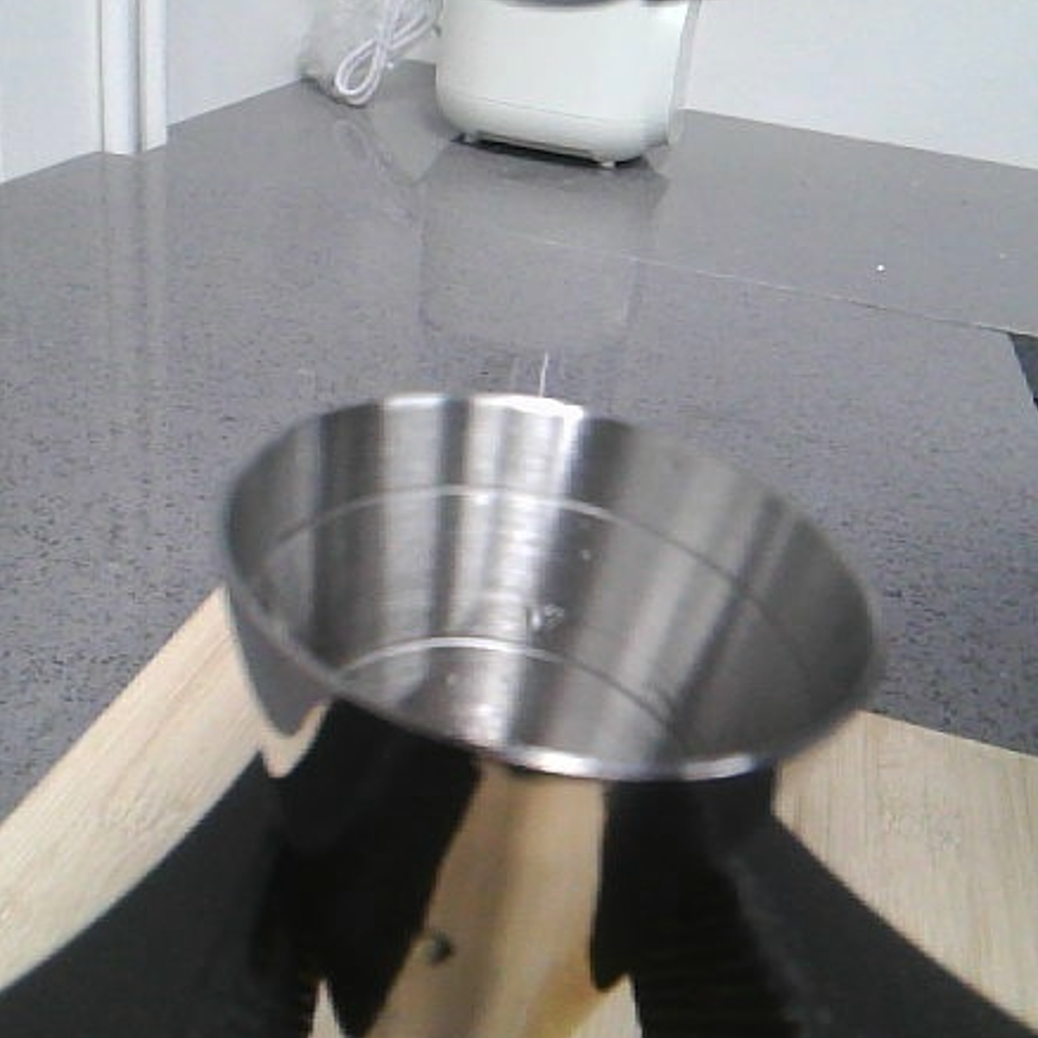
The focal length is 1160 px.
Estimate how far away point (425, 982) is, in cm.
8.2
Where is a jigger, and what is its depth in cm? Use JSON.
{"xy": [527, 624], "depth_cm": 10.5}
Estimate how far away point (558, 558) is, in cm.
10.3
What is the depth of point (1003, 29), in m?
1.17
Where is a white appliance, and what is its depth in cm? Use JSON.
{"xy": [560, 79], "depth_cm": 94.0}
